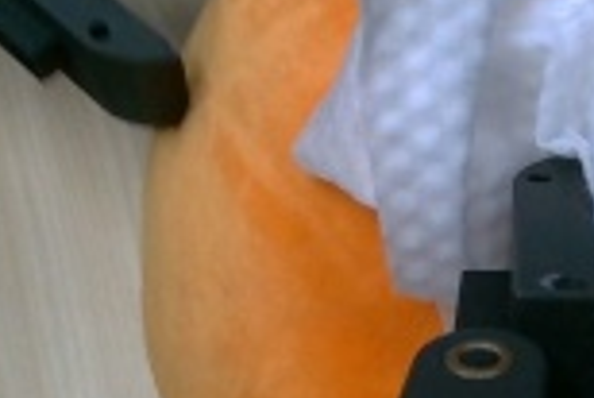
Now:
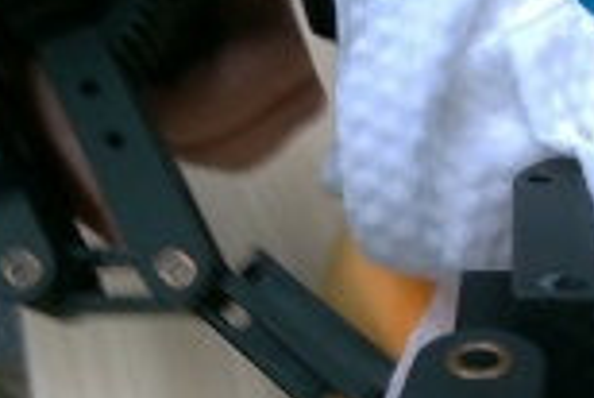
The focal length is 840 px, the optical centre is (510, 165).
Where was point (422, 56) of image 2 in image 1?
moved
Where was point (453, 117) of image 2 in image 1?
moved
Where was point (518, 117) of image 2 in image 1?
moved
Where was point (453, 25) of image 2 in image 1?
moved
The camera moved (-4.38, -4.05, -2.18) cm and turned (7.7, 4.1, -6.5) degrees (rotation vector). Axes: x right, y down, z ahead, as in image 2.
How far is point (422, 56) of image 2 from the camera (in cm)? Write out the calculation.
Same point in image 1: it moved, so can't triangulate
Depth by eye: about 10.3 cm
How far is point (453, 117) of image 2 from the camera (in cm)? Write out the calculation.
Same point in image 1: it moved, so can't triangulate
Depth by eye: about 10.6 cm
